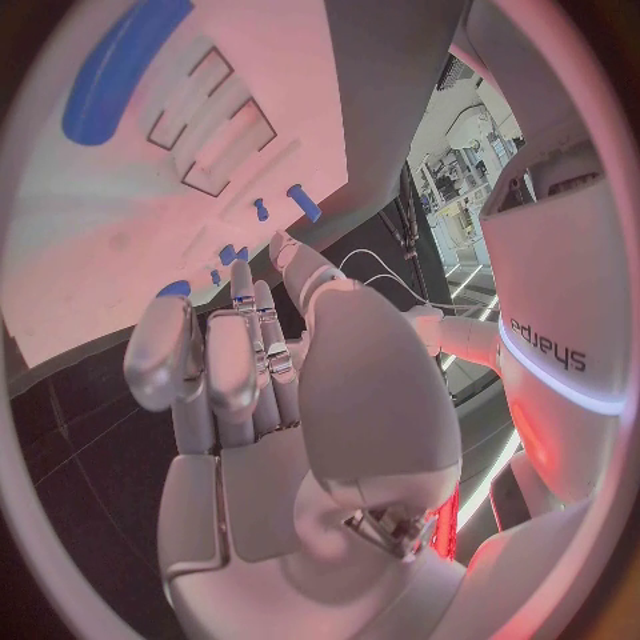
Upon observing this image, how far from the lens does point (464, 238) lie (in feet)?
8.56

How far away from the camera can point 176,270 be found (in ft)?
0.65

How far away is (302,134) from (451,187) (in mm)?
4380

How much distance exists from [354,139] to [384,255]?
534mm

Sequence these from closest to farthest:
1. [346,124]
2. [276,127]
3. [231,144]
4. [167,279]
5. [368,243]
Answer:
[231,144] → [276,127] → [346,124] → [167,279] → [368,243]

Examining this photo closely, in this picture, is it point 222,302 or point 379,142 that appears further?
point 222,302

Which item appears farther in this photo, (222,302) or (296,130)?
(222,302)

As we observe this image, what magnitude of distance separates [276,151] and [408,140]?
0.26m

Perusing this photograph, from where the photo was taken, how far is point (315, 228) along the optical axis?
41.1cm

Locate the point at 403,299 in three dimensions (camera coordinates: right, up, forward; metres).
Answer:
(0.377, 0.068, 0.698)

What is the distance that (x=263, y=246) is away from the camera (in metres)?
0.32

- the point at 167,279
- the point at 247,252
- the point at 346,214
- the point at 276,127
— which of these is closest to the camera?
the point at 276,127

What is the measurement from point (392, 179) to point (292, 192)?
1.092 ft

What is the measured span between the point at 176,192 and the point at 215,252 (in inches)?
4.80

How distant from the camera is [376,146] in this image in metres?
0.21

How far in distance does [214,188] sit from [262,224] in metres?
0.13

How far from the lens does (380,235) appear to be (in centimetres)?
65.1

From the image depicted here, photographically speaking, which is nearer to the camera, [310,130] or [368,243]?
[310,130]

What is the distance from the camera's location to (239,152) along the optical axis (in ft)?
0.34

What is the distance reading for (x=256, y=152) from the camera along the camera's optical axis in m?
0.11

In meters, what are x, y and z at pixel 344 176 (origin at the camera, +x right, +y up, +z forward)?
(0.052, 0.190, 0.259)

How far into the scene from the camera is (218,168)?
103 mm

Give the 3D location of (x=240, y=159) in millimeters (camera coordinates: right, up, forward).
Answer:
(-55, 97, 109)
